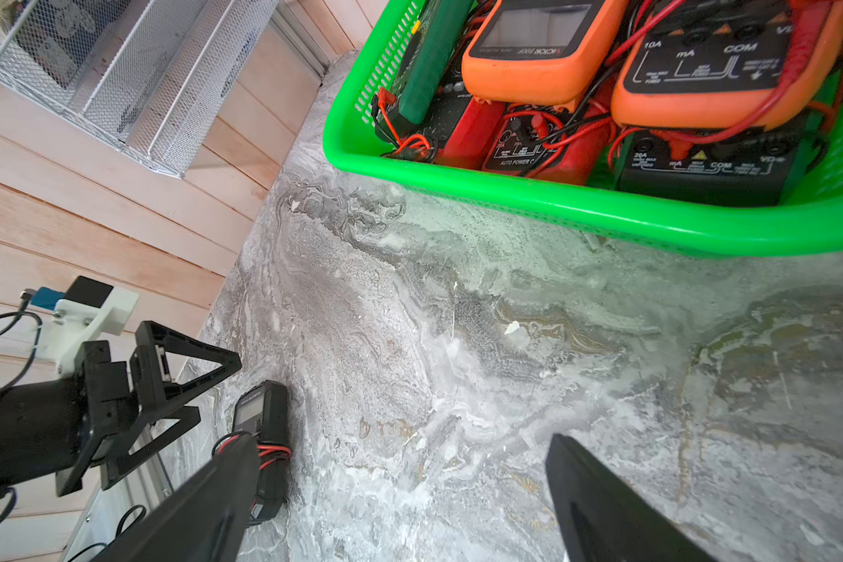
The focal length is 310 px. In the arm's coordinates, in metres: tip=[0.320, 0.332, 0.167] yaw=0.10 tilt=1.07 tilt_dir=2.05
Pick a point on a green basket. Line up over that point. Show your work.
Green basket: at (758, 229)
Going straight down, the gripper lands at: (536, 457)
Offset right in the picture ≈ 0.112 m
Offset up in the picture ≈ 0.067 m
Picture right, in the arm's axes = (cos(yaw), sin(yaw)) = (cos(0.10), sin(0.10)) = (0.995, 0.100)
Picture up, in the arm's axes = (-sin(yaw), cos(yaw)) = (-0.100, 0.995)
Move = offset right · picture right + offset up · picture up = 0.112 · (0.995, 0.100) + 0.067 · (-0.100, 0.995) = (0.105, 0.078) m
Goal = tip + move = (0.320, 0.332) + (0.105, 0.078) = (0.425, 0.410) m
Distance to move = √(0.105² + 0.078²) = 0.131 m
Lined up already (within 0.02 m)? 0.131 ≥ 0.02, so no
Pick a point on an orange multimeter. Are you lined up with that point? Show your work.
Orange multimeter: at (702, 71)
Going straight down, the gripper lands at: (536, 457)
Offset right in the picture ≈ 0.127 m
Offset up in the picture ≈ 0.152 m
Picture right, in the arm's axes = (cos(yaw), sin(yaw)) = (cos(0.10), sin(0.10)) = (0.995, 0.100)
Picture up, in the arm's axes = (-sin(yaw), cos(yaw)) = (-0.100, 0.995)
Move = offset right · picture right + offset up · picture up = 0.127 · (0.995, 0.100) + 0.152 · (-0.100, 0.995) = (0.111, 0.164) m
Goal = tip + move = (0.320, 0.332) + (0.111, 0.164) = (0.431, 0.496) m
Distance to move = √(0.111² + 0.164²) = 0.198 m
Lined up (within 0.02 m)? 0.198 ≥ 0.02, so no
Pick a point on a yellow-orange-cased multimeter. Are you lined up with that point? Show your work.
Yellow-orange-cased multimeter: at (536, 51)
Going straight down, the gripper lands at: (536, 457)
Offset right in the picture ≈ 0.065 m
Offset up in the picture ≈ 0.199 m
Picture right, in the arm's axes = (cos(yaw), sin(yaw)) = (cos(0.10), sin(0.10)) = (0.995, 0.100)
Picture up, in the arm's axes = (-sin(yaw), cos(yaw)) = (-0.100, 0.995)
Move = offset right · picture right + offset up · picture up = 0.065 · (0.995, 0.100) + 0.199 · (-0.100, 0.995) = (0.045, 0.205) m
Goal = tip + move = (0.320, 0.332) + (0.045, 0.205) = (0.365, 0.537) m
Distance to move = √(0.045² + 0.205²) = 0.210 m
Lined up (within 0.02 m)? 0.210 ≥ 0.02, so no
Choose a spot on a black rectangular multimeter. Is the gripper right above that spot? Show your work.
Black rectangular multimeter: at (262, 406)
Going straight down, the gripper lands at: (536, 457)
Offset right in the picture ≈ -0.259 m
Offset up in the picture ≈ 0.042 m
Picture right, in the arm's axes = (cos(yaw), sin(yaw)) = (cos(0.10), sin(0.10)) = (0.995, 0.100)
Picture up, in the arm's axes = (-sin(yaw), cos(yaw)) = (-0.100, 0.995)
Move = offset right · picture right + offset up · picture up = -0.259 · (0.995, 0.100) + 0.042 · (-0.100, 0.995) = (-0.262, 0.016) m
Goal = tip + move = (0.320, 0.332) + (-0.262, 0.016) = (0.058, 0.348) m
Distance to move = √((-0.262)² + 0.016²) = 0.262 m
Lined up (within 0.02 m)? 0.262 ≥ 0.02, so no
